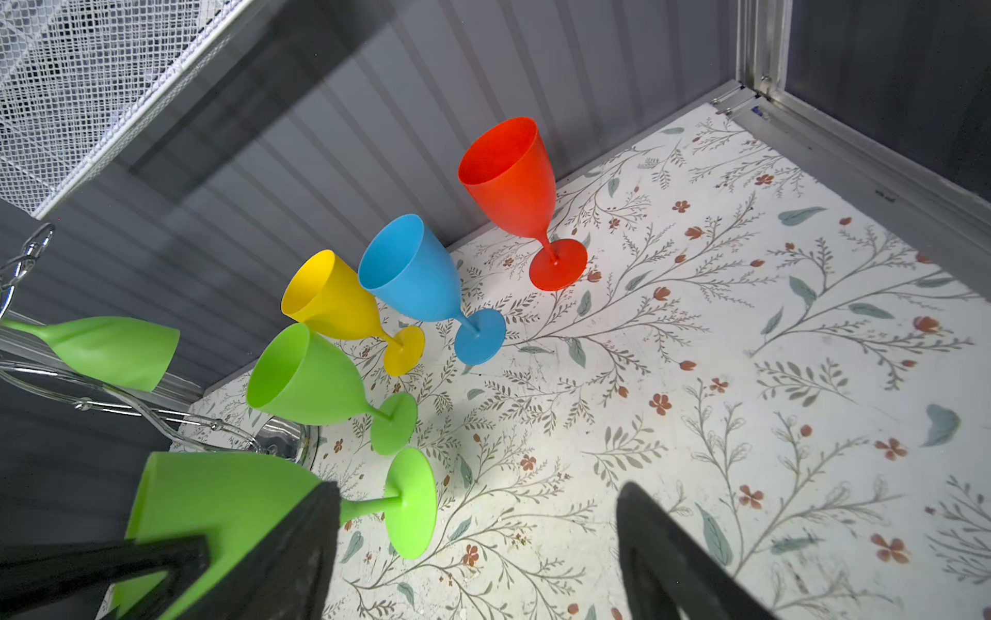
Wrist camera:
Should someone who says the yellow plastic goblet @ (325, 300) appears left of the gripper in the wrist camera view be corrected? no
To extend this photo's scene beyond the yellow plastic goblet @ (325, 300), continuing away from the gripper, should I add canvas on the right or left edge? left
